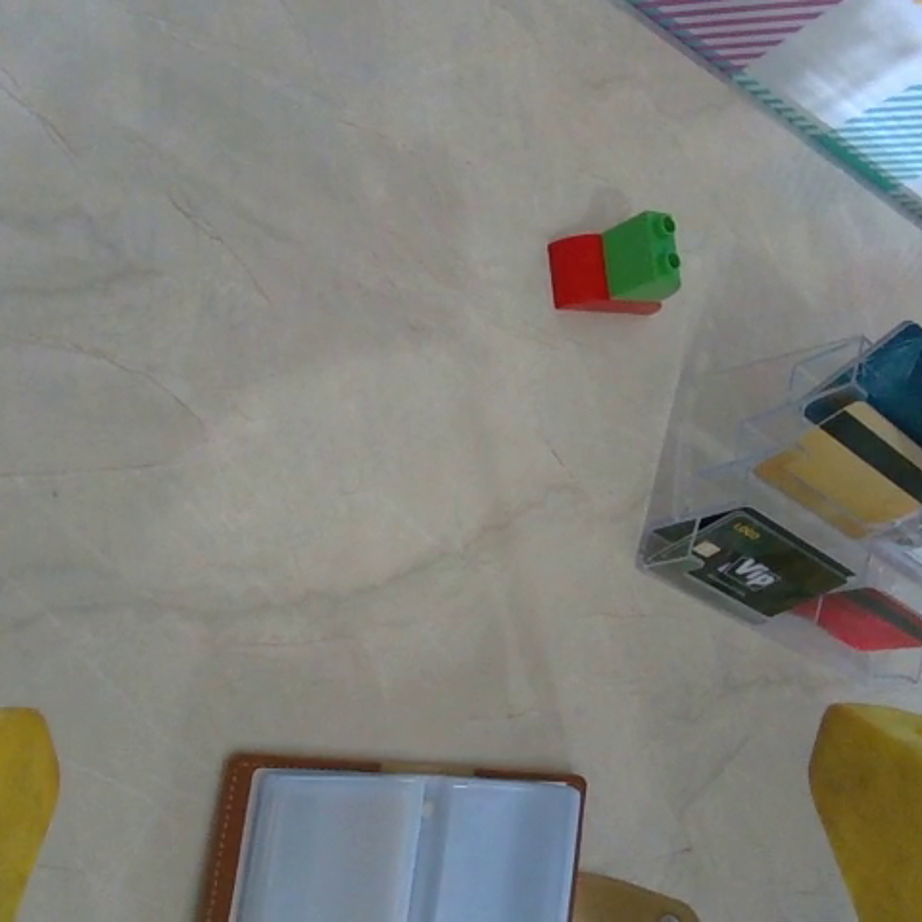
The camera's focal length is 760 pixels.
To reach the card seen at column 753, row 561, the hand has to go right.
Projected onto the approach axis, the distance from the fingertips to the card seen at column 753, row 561 comes to 23.1 centimetres.
